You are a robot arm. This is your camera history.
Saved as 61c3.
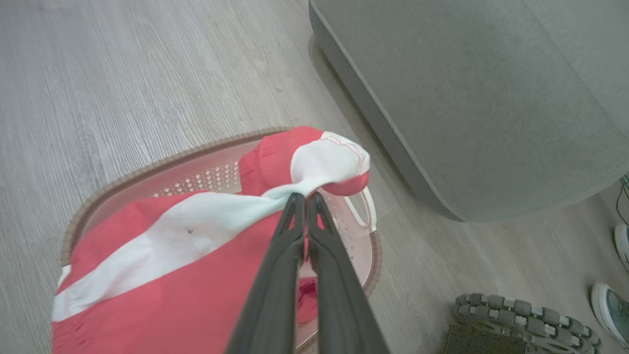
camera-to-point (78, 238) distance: 201mm
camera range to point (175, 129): 405mm
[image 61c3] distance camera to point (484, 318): 368mm
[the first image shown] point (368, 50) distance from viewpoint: 393mm
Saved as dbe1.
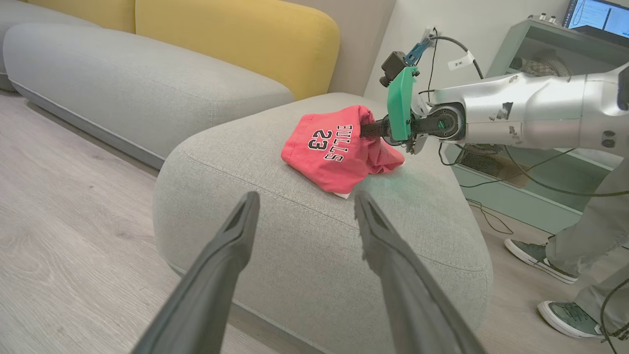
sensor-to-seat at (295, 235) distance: 324mm
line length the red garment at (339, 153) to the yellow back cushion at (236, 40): 1088mm
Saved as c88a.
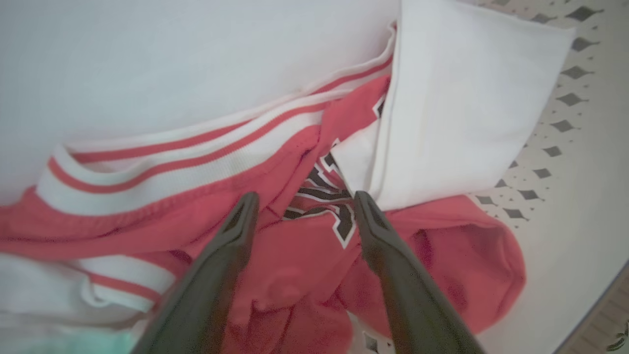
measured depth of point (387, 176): 113mm
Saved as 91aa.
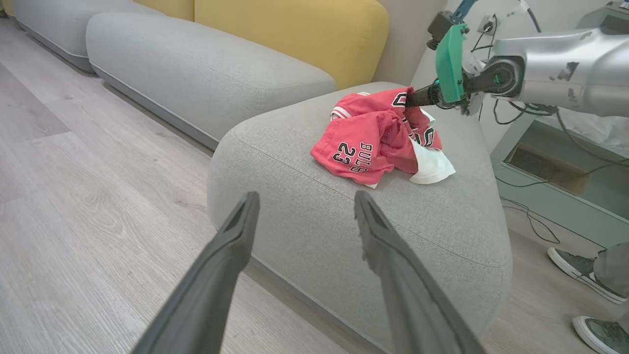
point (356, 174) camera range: 368mm
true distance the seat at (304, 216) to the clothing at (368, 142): 152mm
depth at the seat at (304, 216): 383mm
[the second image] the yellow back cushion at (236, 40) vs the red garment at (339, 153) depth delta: 815mm
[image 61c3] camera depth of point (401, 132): 404mm
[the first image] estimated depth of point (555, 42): 244mm
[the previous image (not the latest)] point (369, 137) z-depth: 116mm
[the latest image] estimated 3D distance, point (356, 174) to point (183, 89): 751mm
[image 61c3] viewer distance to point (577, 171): 265mm
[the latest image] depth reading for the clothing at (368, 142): 358mm
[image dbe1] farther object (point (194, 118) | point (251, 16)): point (251, 16)
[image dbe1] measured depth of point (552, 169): 1210mm
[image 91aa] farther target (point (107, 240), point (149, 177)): point (149, 177)
